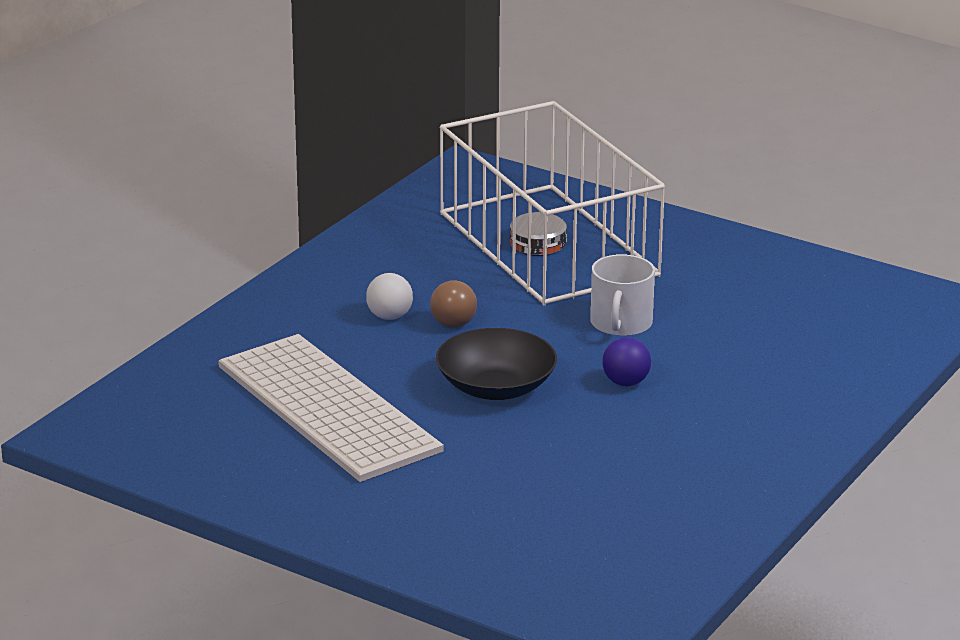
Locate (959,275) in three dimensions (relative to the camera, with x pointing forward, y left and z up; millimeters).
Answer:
(5338, -1006, 93)

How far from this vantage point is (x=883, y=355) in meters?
3.553

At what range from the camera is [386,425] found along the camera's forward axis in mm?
3350

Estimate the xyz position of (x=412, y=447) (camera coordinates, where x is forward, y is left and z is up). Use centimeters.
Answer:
(330.2, 8.8, -16.6)

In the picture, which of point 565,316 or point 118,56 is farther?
point 118,56

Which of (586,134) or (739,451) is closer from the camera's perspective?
(739,451)

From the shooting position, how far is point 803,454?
332.5 cm

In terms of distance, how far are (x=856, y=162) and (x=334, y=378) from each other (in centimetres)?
262.4

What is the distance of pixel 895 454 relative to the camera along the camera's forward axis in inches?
185.77

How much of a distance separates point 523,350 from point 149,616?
1067mm

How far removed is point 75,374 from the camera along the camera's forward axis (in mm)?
4959

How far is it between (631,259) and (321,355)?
1.550 ft

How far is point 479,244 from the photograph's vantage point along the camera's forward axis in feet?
12.552

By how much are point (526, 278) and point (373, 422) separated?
48.5 cm

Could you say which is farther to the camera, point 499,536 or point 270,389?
point 270,389

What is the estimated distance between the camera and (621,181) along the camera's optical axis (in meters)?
5.724

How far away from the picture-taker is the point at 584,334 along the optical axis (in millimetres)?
3601

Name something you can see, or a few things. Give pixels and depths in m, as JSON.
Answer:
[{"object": "ball", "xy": [626, 361], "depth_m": 3.434}]
